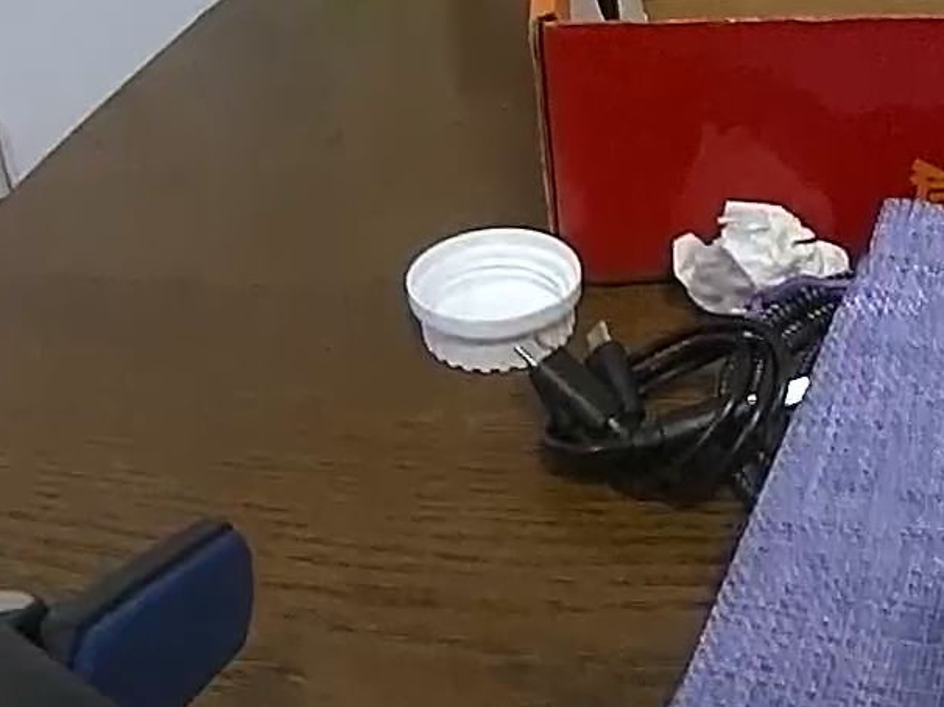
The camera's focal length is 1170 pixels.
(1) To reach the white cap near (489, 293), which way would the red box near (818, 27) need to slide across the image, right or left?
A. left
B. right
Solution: A
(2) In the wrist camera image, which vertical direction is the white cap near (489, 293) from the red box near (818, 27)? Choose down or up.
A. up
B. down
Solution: B
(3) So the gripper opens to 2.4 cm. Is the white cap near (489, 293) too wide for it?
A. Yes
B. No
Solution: A
